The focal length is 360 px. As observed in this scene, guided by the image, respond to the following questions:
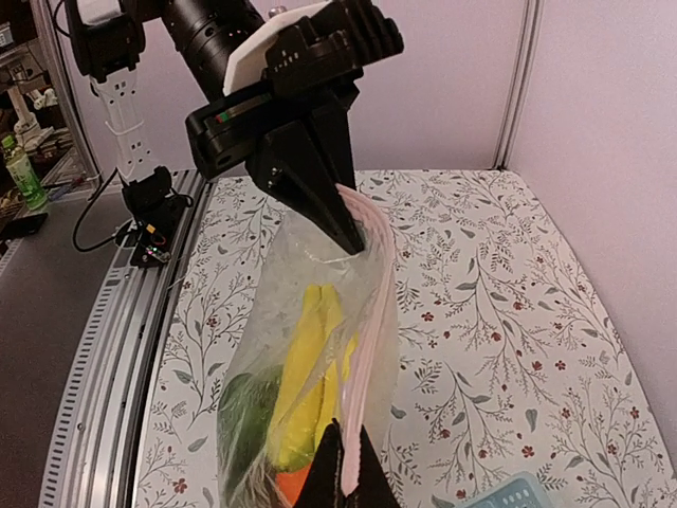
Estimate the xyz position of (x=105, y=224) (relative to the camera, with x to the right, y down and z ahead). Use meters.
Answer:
(-0.507, -0.058, 0.665)

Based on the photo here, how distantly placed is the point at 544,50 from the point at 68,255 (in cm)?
107.2

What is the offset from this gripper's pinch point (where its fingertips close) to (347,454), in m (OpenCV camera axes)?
(0.000, -0.005, -0.018)

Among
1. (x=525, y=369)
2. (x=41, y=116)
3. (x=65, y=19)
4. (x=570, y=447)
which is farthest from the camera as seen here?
(x=41, y=116)

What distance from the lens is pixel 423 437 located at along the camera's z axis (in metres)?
0.38

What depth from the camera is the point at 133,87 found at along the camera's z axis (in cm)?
41.1

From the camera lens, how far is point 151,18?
197 mm

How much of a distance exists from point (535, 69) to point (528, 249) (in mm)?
399

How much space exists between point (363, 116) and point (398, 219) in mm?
256

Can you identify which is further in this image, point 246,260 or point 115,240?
point 115,240

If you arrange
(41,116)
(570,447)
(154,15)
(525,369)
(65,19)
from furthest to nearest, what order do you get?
(41,116) → (65,19) → (525,369) → (570,447) → (154,15)

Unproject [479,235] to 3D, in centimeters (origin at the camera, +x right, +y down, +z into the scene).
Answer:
(25.6, -3.0, 62.8)

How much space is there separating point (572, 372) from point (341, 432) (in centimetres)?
48.7

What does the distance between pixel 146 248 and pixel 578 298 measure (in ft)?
2.46

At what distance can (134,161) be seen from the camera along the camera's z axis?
48.9 cm

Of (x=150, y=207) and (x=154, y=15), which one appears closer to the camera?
(x=154, y=15)

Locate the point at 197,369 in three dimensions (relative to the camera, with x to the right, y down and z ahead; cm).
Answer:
(-19.1, 15.8, 44.1)

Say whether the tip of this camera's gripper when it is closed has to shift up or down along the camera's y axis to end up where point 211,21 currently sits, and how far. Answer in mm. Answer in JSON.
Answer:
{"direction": "up", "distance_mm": 192}

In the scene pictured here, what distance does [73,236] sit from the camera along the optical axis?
62.9cm

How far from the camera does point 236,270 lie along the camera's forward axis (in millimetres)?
571

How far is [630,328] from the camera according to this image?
437 millimetres

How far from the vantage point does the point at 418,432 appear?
38.2cm

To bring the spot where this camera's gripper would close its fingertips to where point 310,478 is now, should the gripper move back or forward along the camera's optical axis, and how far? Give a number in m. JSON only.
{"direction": "back", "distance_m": 0.028}

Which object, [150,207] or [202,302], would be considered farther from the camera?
[150,207]

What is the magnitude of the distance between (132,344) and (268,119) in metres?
0.45

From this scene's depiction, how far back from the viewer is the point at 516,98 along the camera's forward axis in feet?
2.33

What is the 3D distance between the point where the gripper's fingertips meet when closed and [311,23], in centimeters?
13.6
